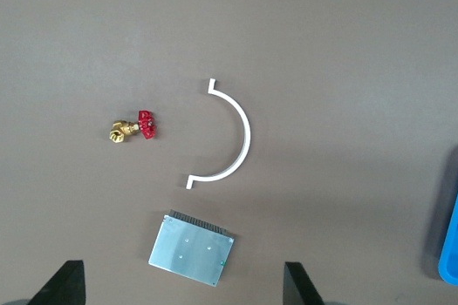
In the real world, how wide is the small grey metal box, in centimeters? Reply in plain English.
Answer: In reality, the small grey metal box is 13.1 centimetres wide.
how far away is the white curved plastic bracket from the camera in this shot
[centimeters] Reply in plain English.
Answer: By my estimate, the white curved plastic bracket is 59.2 centimetres from the camera.
